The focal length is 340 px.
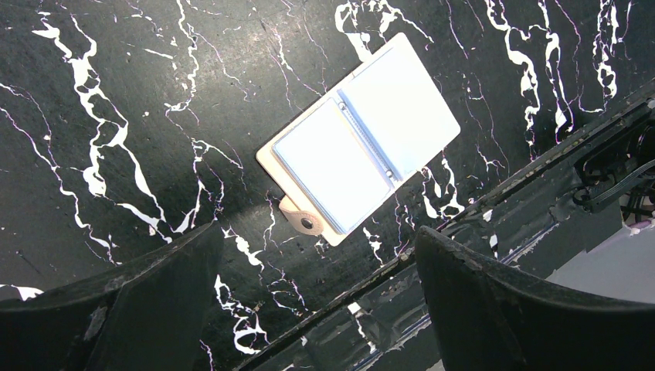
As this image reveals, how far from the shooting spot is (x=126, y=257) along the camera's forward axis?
0.238 meters

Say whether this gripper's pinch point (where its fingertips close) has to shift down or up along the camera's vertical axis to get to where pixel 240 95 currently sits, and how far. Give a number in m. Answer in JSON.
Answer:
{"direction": "up", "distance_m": 0.086}

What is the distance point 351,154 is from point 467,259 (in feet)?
0.593

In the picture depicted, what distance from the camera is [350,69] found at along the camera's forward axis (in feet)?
0.876

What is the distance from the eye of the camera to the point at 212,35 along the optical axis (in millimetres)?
232

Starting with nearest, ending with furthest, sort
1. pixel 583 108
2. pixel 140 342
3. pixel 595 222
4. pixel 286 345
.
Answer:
pixel 140 342
pixel 286 345
pixel 583 108
pixel 595 222

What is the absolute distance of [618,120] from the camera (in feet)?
1.232

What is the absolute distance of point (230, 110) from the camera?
0.801 ft

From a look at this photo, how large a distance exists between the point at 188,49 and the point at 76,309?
0.210m

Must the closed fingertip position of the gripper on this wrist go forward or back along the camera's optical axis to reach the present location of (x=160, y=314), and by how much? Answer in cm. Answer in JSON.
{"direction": "back", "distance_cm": 5.7}

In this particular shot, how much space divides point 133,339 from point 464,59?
0.319 meters

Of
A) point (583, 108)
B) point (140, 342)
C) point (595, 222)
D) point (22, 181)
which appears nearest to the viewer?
point (140, 342)

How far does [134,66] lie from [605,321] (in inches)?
10.22

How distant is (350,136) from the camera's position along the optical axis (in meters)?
0.270

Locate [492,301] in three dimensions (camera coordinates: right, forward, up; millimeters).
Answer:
(42, 81, -28)

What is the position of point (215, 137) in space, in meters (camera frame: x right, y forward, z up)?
(-0.077, 0.244, 0.037)

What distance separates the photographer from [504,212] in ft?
1.146

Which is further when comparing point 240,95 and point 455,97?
point 455,97

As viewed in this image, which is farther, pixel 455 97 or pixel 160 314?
pixel 455 97

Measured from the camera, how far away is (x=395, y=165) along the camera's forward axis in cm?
28.6

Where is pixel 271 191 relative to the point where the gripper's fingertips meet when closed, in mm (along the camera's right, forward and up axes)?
(-37, 114, 16)

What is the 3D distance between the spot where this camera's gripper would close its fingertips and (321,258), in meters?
0.145

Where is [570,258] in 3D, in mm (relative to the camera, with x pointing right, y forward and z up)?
(294, 390, -82)

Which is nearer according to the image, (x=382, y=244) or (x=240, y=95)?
(x=240, y=95)

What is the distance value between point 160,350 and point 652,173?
0.512 metres

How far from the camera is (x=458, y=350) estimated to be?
10.2 cm

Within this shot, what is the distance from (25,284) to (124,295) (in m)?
0.215
